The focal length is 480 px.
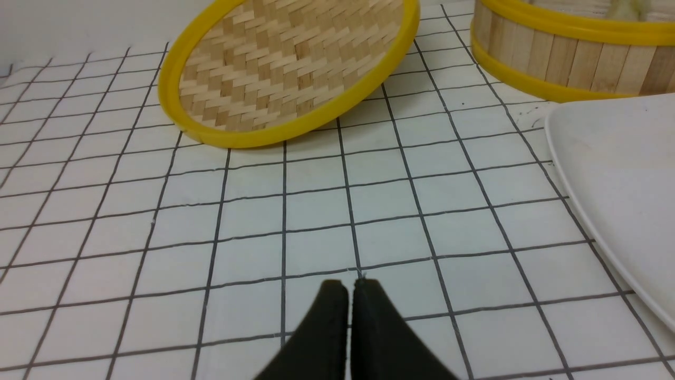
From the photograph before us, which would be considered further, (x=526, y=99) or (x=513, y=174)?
(x=526, y=99)

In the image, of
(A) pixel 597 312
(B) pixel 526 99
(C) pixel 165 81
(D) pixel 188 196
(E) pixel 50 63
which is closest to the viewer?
(A) pixel 597 312

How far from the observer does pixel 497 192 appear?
0.339 m

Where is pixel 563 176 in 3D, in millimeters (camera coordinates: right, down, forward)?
(147, -13, 313)

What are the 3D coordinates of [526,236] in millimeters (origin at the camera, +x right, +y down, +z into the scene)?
(119, 26, 306)

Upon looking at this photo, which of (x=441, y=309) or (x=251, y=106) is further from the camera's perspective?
(x=251, y=106)

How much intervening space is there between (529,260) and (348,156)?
0.161m

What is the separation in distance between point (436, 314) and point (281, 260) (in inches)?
4.11

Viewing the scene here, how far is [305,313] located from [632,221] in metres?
0.213

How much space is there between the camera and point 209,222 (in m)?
0.345

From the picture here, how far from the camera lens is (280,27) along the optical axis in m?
0.514

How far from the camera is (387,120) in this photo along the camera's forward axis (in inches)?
16.52

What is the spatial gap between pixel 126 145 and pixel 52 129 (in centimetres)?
9.2

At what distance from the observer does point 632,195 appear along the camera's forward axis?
0.318 meters

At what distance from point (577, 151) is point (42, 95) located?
522mm

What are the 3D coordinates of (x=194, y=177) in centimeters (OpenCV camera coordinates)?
(-11.7, -1.5, 38.5)

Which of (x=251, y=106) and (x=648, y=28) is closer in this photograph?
(x=648, y=28)

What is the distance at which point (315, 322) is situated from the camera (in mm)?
92

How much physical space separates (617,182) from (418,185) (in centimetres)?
13.4

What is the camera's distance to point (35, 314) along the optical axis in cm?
29.7

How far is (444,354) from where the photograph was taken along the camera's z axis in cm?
25.2

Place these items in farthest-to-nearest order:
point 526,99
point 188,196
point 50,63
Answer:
point 50,63 → point 526,99 → point 188,196

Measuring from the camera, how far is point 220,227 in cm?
34.0
